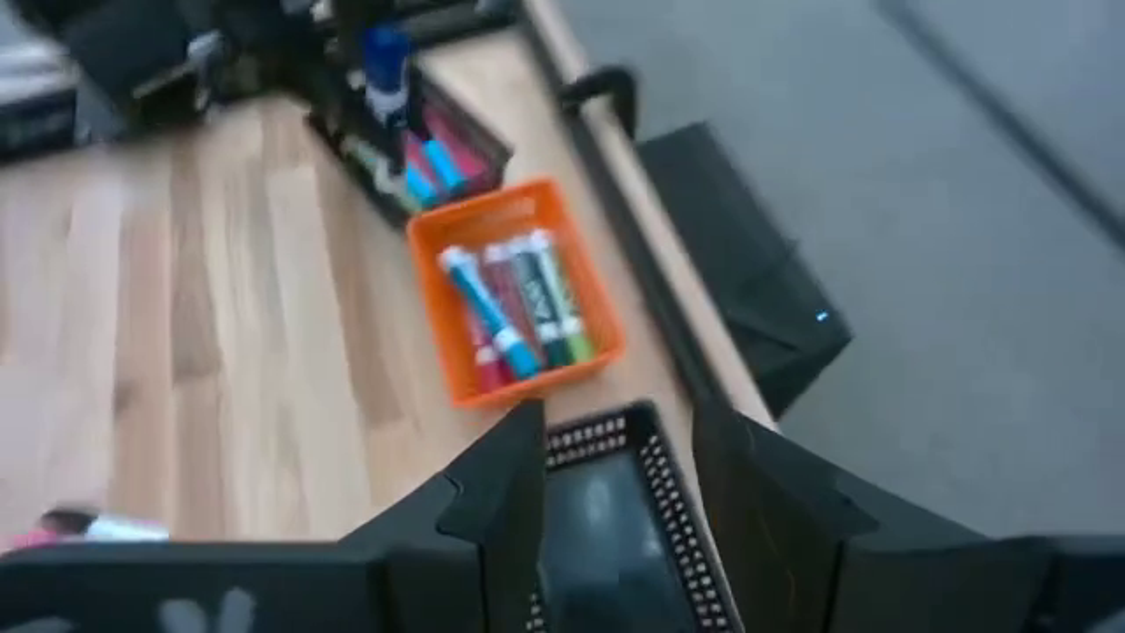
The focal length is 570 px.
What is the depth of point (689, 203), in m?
0.898
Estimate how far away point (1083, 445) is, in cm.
115.6
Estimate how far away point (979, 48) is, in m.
1.714
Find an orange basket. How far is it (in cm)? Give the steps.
Position in the image: (498, 217)
Opposite edges: (429, 319), (592, 270)
Size in the image = √((592 − 429)² + (319 − 270)²) = 170 px
Actual size ≈ 11.6 cm
Depth = focal length × actual size / size in the image = 570 × 11.6 / 170 = 38.9 cm
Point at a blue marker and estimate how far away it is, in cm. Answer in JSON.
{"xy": [459, 262], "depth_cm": 41.3}
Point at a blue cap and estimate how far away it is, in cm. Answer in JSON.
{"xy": [384, 37], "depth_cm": 26.1}
